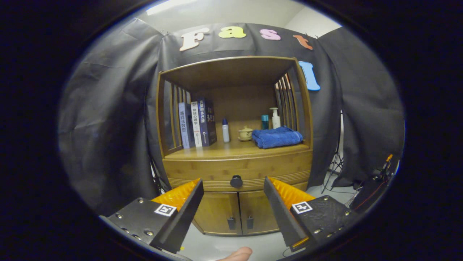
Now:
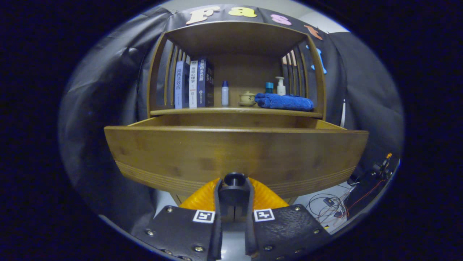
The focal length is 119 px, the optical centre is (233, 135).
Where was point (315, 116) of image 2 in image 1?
[302, 150]
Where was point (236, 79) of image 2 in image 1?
[234, 112]
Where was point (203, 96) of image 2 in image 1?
[207, 136]
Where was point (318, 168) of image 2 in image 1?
hidden
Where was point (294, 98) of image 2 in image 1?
[283, 136]
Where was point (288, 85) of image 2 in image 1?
[281, 113]
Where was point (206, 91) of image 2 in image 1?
[209, 131]
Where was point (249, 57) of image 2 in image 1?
[243, 89]
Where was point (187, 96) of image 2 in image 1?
[192, 136]
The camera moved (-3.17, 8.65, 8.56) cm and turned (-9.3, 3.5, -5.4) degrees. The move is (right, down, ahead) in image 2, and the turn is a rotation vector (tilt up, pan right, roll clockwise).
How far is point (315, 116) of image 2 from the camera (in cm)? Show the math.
Match in image 1: (302, 150)
Lens distortion: too large to triangulate
Depth by eye ≈ 29.6 cm
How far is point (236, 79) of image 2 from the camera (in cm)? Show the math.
Match in image 1: (234, 112)
Lens distortion: too large to triangulate
Depth by eye ≈ 58.1 cm
